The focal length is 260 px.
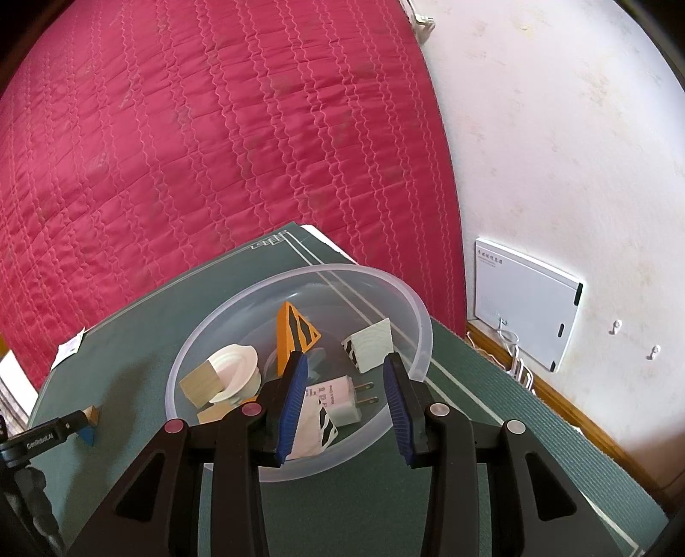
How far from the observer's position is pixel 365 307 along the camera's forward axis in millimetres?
262

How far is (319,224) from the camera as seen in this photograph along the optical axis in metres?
0.625

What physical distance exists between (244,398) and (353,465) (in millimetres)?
92

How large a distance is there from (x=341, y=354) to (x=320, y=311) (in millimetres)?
68

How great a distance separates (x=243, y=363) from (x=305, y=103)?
0.579 metres

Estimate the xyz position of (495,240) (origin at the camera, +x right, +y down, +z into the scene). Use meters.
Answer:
(0.473, -0.154, 0.708)

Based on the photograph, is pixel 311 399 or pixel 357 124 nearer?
pixel 311 399

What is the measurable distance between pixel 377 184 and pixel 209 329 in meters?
0.550

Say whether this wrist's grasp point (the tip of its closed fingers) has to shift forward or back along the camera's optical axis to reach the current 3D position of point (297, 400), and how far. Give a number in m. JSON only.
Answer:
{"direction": "back", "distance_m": 0.037}

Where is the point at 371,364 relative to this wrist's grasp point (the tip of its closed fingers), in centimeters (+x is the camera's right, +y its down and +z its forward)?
(2.1, 1.9, 6.3)

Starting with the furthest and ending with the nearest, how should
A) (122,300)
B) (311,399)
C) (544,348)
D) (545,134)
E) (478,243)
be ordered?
(478,243) > (544,348) > (122,300) > (545,134) > (311,399)

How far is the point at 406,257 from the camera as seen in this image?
0.751m

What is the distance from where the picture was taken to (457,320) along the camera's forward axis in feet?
3.184

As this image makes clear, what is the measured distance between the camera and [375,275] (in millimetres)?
246

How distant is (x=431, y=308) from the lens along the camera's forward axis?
0.875 meters

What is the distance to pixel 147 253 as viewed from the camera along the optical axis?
1.611 ft

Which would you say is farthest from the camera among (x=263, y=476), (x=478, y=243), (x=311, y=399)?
(x=478, y=243)

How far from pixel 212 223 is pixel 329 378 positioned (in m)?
0.492

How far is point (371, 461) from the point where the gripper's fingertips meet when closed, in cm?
6.9

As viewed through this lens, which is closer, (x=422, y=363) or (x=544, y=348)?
(x=422, y=363)

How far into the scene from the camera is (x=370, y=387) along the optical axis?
18.0 cm

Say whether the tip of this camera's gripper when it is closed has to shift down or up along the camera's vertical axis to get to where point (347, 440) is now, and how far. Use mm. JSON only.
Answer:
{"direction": "down", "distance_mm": 38}

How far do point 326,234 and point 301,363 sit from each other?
1.827 feet

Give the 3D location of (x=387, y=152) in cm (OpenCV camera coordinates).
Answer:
(11.7, -35.8, 61.6)

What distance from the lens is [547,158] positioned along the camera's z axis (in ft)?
1.372

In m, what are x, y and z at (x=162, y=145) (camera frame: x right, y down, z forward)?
(-0.397, -0.319, 0.415)

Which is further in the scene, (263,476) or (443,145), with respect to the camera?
(443,145)
